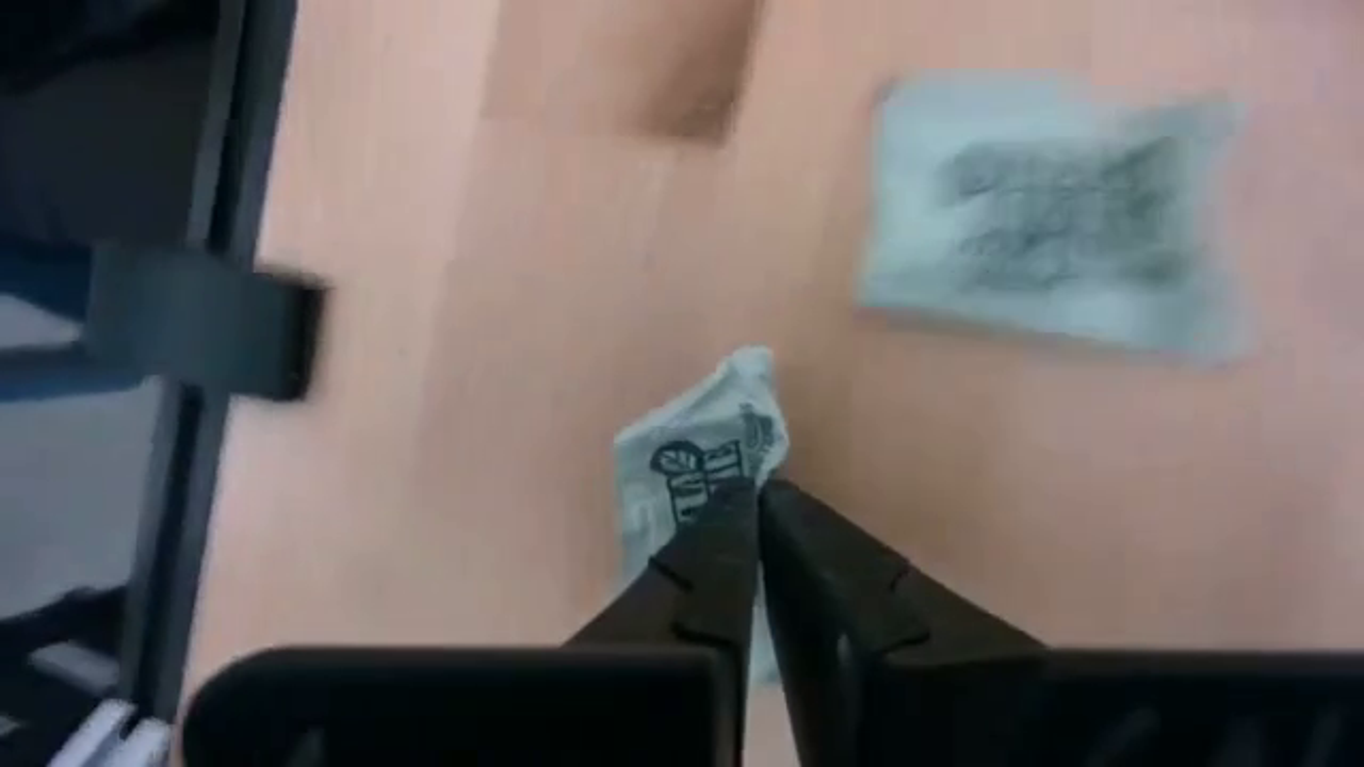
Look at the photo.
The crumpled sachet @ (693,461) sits 0.11 m from the camera.
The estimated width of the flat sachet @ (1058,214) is 0.05 m.
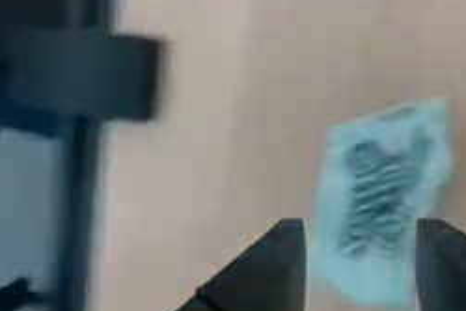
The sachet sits 0.15 m from the camera.
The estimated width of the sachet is 0.03 m.
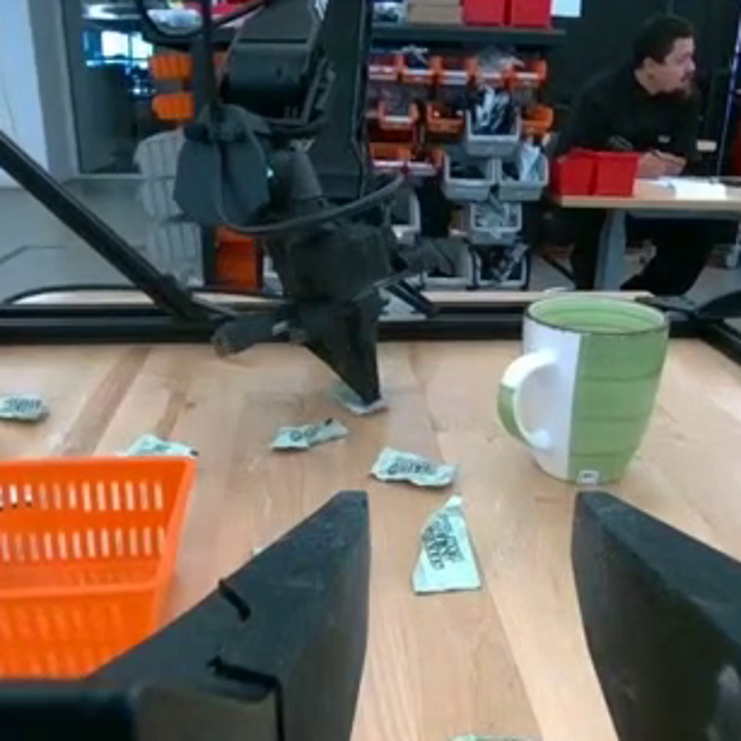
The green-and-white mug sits 0.46 m from the camera.
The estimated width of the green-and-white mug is 0.09 m.
